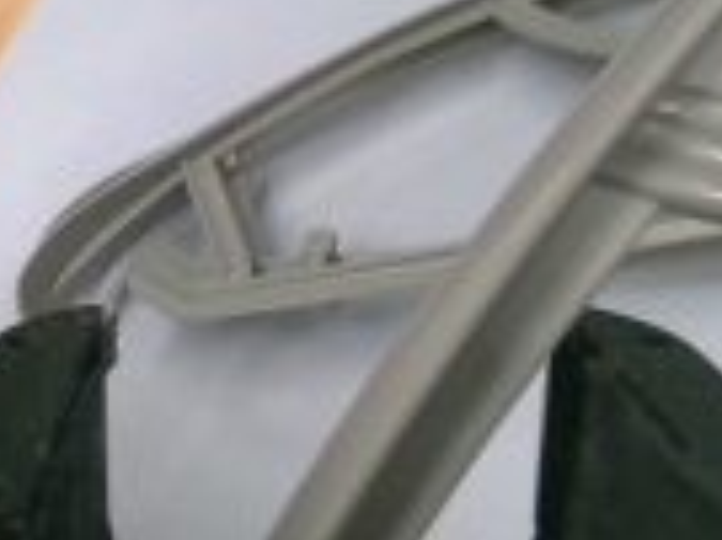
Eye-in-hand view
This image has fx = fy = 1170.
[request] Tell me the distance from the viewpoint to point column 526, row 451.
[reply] Roughly 311 mm
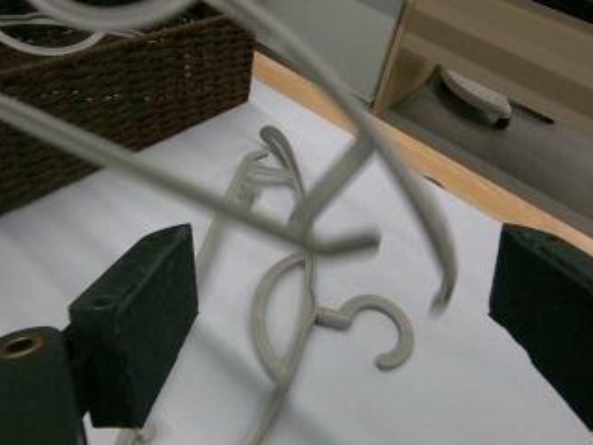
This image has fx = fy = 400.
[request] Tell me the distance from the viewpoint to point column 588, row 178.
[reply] Roughly 1661 mm
